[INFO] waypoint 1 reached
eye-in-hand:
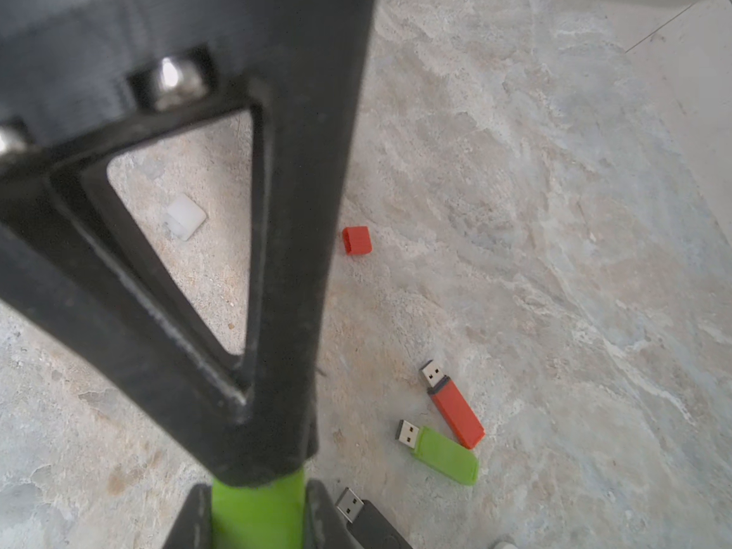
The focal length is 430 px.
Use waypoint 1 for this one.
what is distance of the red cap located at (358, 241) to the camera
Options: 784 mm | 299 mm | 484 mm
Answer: 299 mm
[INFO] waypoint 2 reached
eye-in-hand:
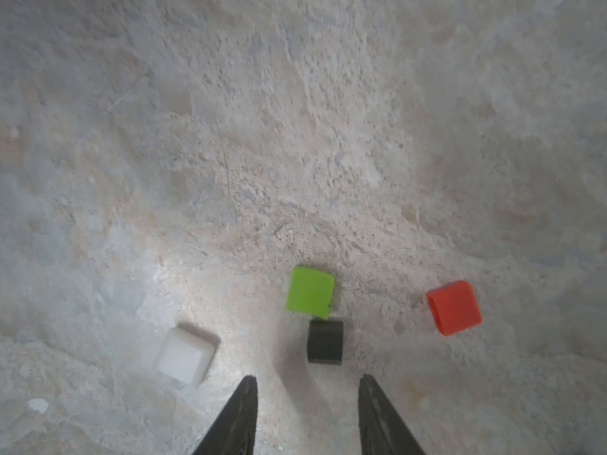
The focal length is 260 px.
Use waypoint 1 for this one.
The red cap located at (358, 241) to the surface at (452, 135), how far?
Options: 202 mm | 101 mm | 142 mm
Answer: 142 mm
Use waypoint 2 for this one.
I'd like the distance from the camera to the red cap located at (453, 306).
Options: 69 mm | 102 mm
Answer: 102 mm
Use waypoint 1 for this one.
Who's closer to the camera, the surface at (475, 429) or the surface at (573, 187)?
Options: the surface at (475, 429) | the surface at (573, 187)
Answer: the surface at (475, 429)
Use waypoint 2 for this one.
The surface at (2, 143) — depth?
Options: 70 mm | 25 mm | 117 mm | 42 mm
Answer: 117 mm
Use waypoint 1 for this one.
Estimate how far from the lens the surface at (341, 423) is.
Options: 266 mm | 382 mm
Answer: 266 mm
